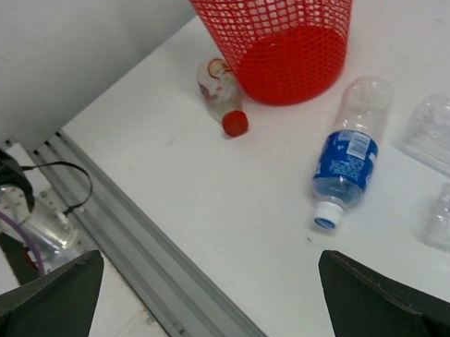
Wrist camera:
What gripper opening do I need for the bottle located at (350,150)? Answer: Close to 6.2 centimeters.
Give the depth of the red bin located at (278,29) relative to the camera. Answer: About 45.5 centimeters.
